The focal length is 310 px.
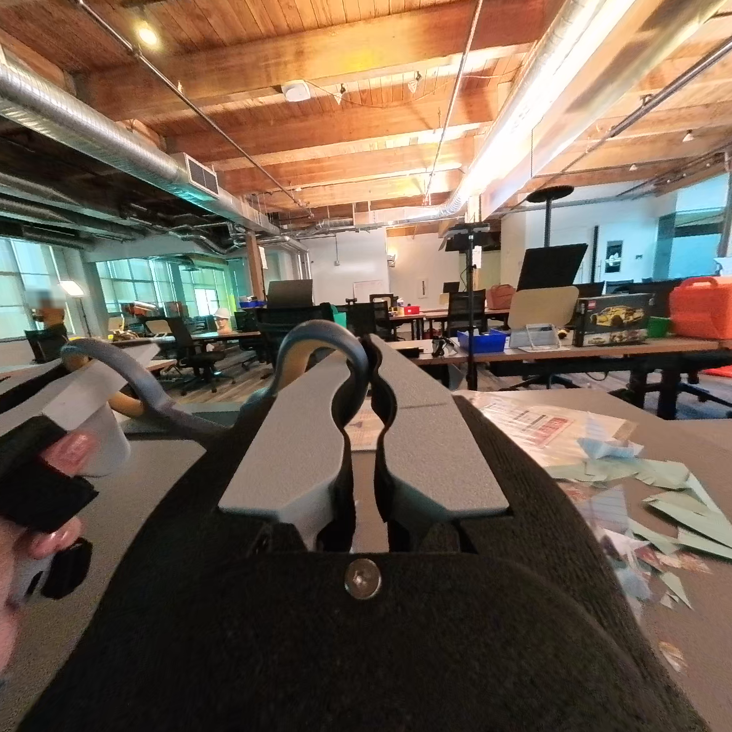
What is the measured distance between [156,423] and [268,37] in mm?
4151

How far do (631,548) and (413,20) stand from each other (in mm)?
4011

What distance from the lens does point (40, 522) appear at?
0.142m

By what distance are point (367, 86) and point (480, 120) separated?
1.457 metres

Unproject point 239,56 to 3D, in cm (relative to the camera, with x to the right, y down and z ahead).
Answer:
(-119.6, -292.5, 290.7)

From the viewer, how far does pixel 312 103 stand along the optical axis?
12.471 ft

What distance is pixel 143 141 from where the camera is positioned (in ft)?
10.513

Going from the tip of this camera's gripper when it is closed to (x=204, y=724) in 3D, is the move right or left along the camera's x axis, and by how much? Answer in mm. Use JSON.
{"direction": "left", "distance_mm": 19}

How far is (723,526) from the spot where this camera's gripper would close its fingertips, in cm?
34.3

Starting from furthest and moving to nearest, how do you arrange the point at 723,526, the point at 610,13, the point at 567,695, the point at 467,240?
the point at 610,13 > the point at 467,240 > the point at 723,526 > the point at 567,695

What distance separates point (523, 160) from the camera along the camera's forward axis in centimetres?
433.6

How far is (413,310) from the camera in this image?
4.379 metres

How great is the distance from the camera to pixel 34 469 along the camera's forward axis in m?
0.139

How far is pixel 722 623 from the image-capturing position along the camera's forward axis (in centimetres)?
18.4

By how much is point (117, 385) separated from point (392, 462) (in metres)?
0.168

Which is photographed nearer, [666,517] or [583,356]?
[666,517]

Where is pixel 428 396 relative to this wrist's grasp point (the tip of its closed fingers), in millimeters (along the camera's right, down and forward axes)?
(20, 23, -57)

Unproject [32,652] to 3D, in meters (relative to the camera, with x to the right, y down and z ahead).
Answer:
(-0.217, 0.186, 0.200)

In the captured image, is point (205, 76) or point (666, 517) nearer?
point (666, 517)

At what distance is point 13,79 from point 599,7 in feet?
12.723

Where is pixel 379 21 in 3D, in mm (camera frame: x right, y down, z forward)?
(120, -3051, 2717)

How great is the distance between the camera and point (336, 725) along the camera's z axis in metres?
0.037

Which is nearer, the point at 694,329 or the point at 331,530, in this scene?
the point at 331,530

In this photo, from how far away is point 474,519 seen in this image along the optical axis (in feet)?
0.207

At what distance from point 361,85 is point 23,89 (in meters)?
3.039

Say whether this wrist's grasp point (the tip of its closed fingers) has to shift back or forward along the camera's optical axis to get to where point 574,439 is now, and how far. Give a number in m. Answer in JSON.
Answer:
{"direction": "forward", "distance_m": 0.260}

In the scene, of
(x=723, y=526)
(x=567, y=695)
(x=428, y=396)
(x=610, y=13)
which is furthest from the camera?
(x=610, y=13)
